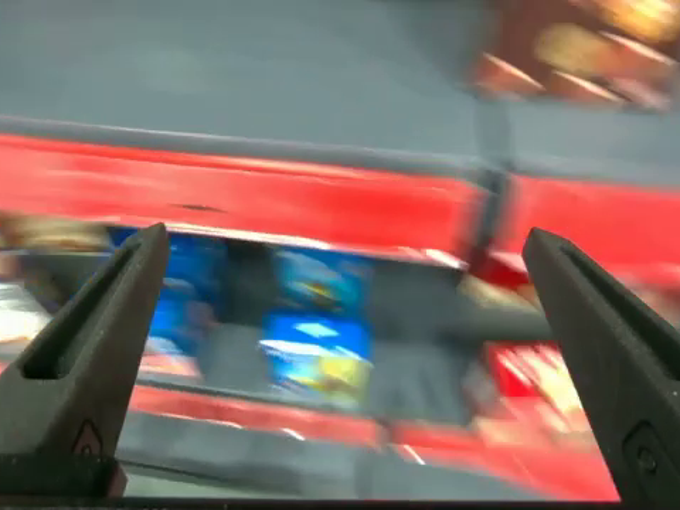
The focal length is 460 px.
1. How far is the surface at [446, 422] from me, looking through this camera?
Approx. 54.0cm
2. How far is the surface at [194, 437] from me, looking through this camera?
Approx. 70.6cm
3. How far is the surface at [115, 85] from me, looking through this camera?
Approx. 23.4cm
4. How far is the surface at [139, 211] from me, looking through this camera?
Approx. 22.9cm
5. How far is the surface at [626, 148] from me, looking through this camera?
Approx. 21.2cm
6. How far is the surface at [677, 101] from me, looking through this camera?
Approx. 23.2cm
